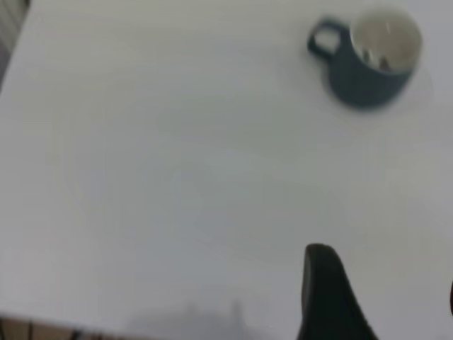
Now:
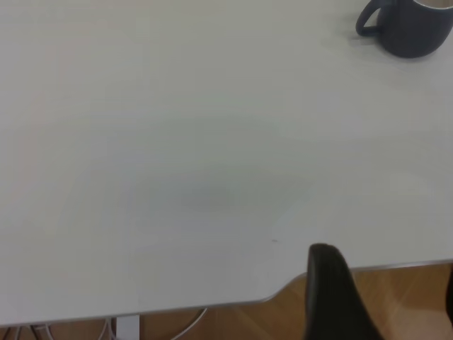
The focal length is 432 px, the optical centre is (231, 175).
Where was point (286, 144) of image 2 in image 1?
[364, 193]
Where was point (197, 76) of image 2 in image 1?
[287, 96]
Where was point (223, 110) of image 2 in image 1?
[306, 141]
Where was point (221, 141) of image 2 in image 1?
[297, 174]
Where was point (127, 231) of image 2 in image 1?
[185, 248]
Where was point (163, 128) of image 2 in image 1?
[240, 147]
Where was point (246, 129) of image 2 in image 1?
[326, 167]
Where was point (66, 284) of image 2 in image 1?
[118, 287]
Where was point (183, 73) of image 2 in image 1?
[274, 90]
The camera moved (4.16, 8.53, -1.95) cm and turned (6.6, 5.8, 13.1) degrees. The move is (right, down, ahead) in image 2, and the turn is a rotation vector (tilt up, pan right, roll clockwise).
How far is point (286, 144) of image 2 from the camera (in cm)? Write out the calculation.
Match in image 1: (364, 193)
Lens distortion: small
Corrected for the turn = (364, 193) rotated by (-6.6, -5.8, -13.1) degrees = (325, 216)
Parallax in y = 216 - 144 = 72 px
Pixels from centre = 216 - 175 = 41 px
Depth = (focal length · move down - pixels from centre · move ahead) / parallax = (432 · 8.53 - 41 · (-1.95)) / 72 = (3684.96 - (-79.95)) / 72 = 3764.91 / 72 = 52.3 cm
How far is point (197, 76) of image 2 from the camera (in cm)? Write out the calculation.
Match in image 1: (287, 96)
Lens distortion: small
Corrected for the turn = (287, 96) rotated by (-6.6, -5.8, -13.1) degrees = (229, 141)
Parallax in y = 141 - 76 = 65 px
Pixels from centre = 141 - 175 = -34 px
Depth = (focal length · move down - pixels from centre · move ahead) / parallax = (432 · 8.53 - (-34) · (-1.95)) / 65 = (3684.96 - 66.3) / 65 = 3618.66 / 65 = 55.7 cm
